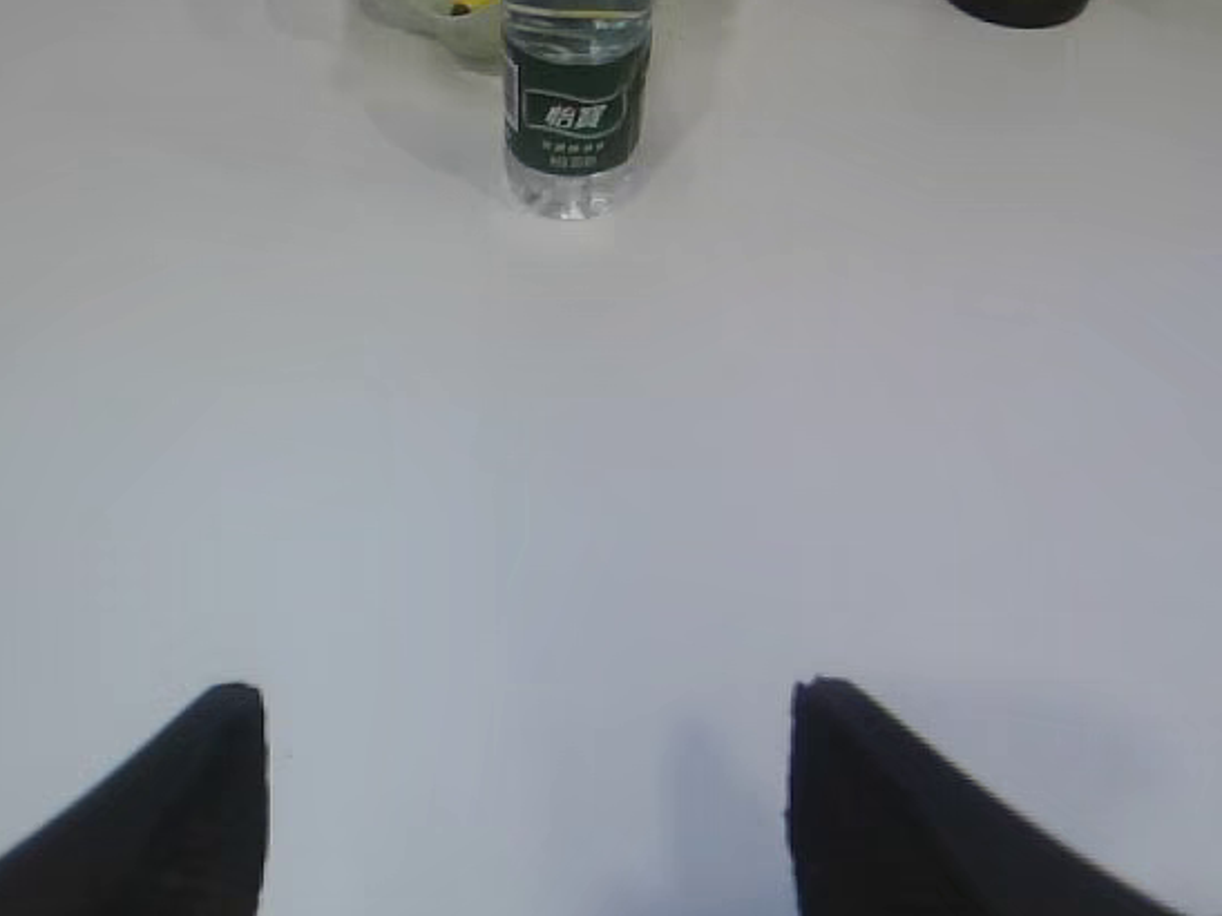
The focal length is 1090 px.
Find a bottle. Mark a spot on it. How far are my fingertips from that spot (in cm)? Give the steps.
Where the fingertips would meet: at (529, 757), depth: about 12.0 cm
Bottle: at (575, 23), depth: about 41.3 cm
Forward = object depth - fingertip depth = 41.3 - 12.0 = 29.3 cm
Right of the fingertips: about 2.3 cm
Down from the fingertips: about -19.8 cm
Distance = sqrt(forward^2 + right^2 + down^2) = sqrt(29.3^2 + 2.3^2 + (-19.8)^2) = 35.4 cm
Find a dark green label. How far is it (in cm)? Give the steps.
Location: (575, 115)
Edges: (507, 109), (641, 111)
Size in the image = sqrt((641 - 507)^2 + (111 - 109)^2) = 134 px
Actual size: about 5.5 cm
Distance from the camera = focal length * actual size / size in the image = 1090 * 5.5 / 134 = 44.7 cm
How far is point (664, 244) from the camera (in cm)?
48.1
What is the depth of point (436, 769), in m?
0.344
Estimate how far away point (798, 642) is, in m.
0.370
